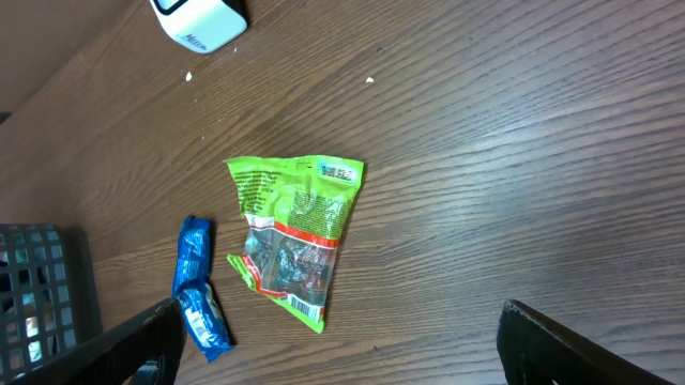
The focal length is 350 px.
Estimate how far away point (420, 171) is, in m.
0.323
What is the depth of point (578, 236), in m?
0.264
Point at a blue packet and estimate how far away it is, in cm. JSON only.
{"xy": [191, 289], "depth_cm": 44.5}
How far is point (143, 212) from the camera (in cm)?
53.8
